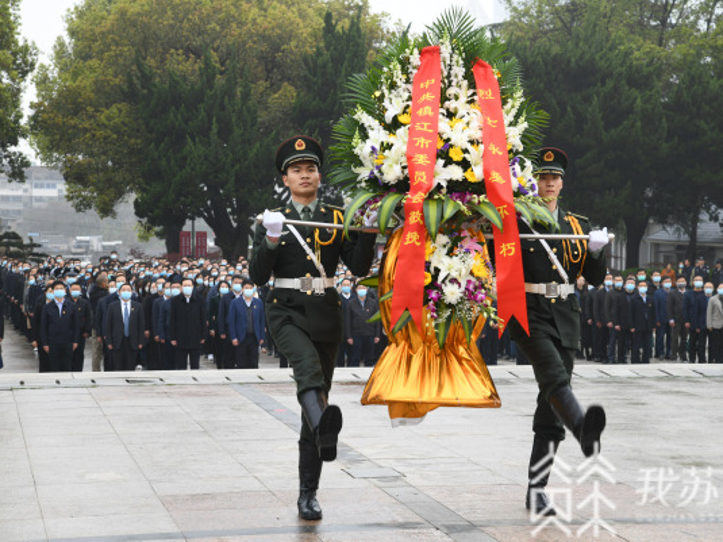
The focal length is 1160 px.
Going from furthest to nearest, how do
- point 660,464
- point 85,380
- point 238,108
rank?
point 238,108 → point 85,380 → point 660,464

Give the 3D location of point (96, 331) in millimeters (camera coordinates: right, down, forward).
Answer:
(-4367, 1003, 19118)

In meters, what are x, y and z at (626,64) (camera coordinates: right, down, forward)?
(10.58, -8.26, 46.06)

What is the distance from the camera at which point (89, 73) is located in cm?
5231

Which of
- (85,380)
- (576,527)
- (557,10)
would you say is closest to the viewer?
(576,527)

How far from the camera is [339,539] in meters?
6.32

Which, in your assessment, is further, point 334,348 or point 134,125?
point 134,125

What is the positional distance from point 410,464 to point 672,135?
38448mm

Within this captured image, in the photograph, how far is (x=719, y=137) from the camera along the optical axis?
1704 inches

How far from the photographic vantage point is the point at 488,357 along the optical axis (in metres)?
21.3

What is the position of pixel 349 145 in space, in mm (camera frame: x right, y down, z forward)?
(-76, -781, 7185)

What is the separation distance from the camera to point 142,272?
3059 centimetres

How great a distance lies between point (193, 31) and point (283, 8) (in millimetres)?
4491

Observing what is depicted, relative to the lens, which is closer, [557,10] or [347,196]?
[347,196]

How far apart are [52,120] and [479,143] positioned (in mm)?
46680

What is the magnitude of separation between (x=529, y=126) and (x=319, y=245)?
151 centimetres

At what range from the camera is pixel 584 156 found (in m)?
44.0

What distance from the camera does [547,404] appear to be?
7.04 metres

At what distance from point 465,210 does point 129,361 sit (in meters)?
12.5

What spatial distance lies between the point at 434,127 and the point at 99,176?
45388 mm

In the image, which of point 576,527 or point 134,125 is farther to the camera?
point 134,125

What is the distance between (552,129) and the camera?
4473 cm

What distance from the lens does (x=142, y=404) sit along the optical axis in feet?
40.2
